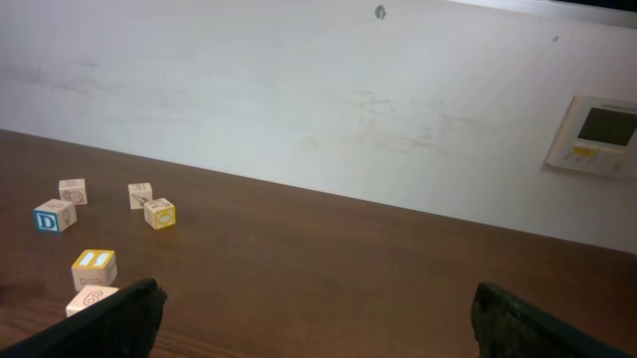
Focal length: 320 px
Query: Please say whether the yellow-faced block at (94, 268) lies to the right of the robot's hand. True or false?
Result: False.
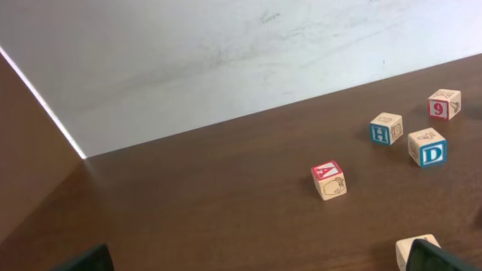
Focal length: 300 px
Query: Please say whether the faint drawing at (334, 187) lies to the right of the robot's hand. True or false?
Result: True.
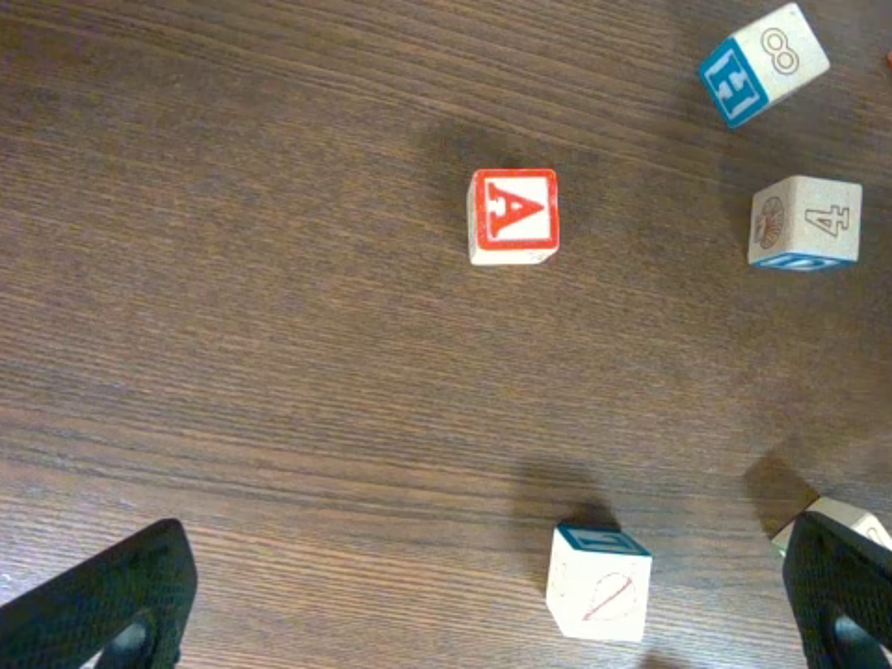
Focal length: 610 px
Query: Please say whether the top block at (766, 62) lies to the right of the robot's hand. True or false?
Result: True.
